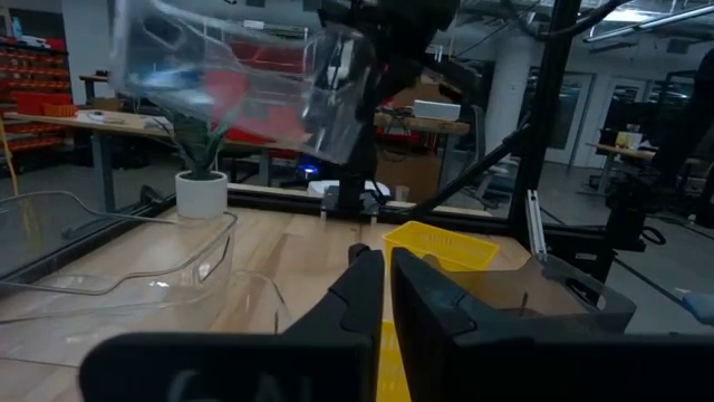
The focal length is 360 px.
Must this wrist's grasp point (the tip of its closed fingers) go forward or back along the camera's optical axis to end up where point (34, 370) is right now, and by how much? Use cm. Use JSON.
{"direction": "forward", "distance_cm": 20.9}

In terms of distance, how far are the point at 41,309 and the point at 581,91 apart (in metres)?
5.779

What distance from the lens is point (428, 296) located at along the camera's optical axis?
74 millimetres

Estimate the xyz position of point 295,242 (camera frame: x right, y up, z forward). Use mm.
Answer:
(-118, -70, 663)

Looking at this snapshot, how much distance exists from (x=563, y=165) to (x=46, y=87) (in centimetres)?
655.9

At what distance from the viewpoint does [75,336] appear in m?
0.364

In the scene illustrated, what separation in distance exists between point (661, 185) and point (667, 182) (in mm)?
12

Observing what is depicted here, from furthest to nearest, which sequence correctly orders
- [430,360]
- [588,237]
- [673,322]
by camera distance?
[673,322] > [588,237] > [430,360]

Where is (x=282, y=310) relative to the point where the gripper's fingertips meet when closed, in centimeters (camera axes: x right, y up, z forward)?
(-10.5, -11.2, 33.6)

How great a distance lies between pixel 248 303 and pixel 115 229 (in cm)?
30.3

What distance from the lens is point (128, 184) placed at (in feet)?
11.397

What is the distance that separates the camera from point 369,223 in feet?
2.680

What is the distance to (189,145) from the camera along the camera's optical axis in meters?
0.696

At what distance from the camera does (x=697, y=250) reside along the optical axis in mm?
3353

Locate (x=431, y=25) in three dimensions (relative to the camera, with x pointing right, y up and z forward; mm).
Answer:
(67, 168, 337)

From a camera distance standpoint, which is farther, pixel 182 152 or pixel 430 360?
pixel 182 152

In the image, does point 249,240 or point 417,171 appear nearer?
point 249,240

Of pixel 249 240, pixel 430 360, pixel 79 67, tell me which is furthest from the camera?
pixel 79 67

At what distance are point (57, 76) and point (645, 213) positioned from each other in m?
5.508

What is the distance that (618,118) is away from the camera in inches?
186.69

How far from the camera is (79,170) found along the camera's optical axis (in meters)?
4.041

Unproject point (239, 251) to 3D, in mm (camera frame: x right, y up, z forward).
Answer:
(-199, -78, 596)

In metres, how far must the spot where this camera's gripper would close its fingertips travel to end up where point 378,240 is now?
0.616

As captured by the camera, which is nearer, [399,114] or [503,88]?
[399,114]

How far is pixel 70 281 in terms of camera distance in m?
0.452

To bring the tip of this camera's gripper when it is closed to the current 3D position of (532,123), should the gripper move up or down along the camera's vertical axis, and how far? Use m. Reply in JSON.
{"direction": "up", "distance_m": 0.183}

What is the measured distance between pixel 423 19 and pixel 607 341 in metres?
0.354
